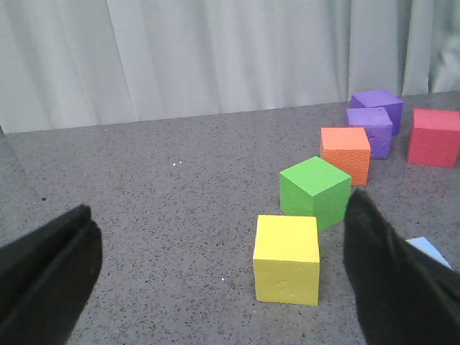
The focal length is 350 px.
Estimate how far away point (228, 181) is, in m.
0.536
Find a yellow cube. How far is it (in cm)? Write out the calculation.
Location: (286, 249)
Endpoints: (284, 302), (288, 216)
Span in the image = √((288 - 284)² + (302 - 216)²) = 86 px
Physical span ≈ 8.3 cm
Distance from the camera = focal length × physical span / span in the image = 350 × 8.3 / 86 = 33.8 cm
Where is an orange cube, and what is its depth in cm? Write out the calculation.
Location: (346, 146)
Endpoints: (320, 156), (370, 156)
Span in the image = 370 - 320 = 50 px
Physical span ≈ 6.3 cm
Distance from the camera = focal length × physical span / span in the image = 350 × 6.3 / 50 = 44.1 cm
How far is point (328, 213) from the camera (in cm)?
41.8
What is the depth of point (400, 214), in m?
0.439
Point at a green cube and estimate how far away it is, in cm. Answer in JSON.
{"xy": [315, 188], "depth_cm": 40.0}
